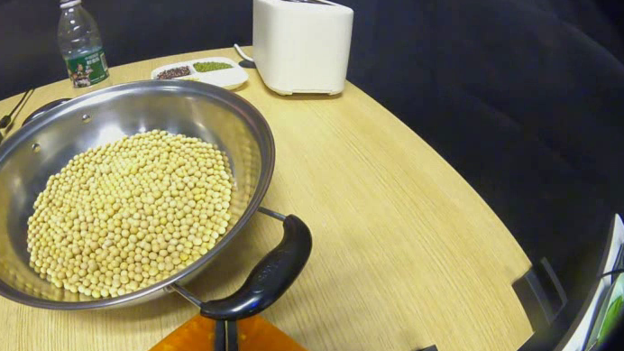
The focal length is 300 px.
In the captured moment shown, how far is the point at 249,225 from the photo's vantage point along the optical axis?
0.218 meters

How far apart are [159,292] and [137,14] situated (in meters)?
0.694

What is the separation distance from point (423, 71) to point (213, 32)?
0.562 meters

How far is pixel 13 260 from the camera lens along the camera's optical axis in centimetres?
11.3

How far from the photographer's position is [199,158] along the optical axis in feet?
0.788

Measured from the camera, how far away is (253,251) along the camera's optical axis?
200 millimetres

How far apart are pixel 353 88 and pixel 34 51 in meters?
0.716

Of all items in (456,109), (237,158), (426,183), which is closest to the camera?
(237,158)

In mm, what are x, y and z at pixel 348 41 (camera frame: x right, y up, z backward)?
(64, 208, -363)

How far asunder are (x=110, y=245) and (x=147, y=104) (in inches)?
6.66

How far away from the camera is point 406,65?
0.730 meters

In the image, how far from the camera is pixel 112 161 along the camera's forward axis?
22.4cm

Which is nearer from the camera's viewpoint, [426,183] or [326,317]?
[326,317]

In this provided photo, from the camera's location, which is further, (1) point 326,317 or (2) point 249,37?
(2) point 249,37

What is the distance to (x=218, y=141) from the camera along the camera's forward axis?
0.819ft

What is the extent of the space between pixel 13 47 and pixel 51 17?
130 millimetres

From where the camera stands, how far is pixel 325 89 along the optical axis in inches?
15.81

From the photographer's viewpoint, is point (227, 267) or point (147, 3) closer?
point (227, 267)

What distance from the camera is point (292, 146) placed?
0.313 meters

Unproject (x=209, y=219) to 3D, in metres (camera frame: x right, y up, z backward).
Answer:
(-0.074, -0.037, -0.199)

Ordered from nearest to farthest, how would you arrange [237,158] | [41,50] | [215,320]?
[215,320] → [237,158] → [41,50]

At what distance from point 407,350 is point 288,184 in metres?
0.187

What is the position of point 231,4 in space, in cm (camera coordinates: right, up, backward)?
(-16.4, 49.1, -59.2)
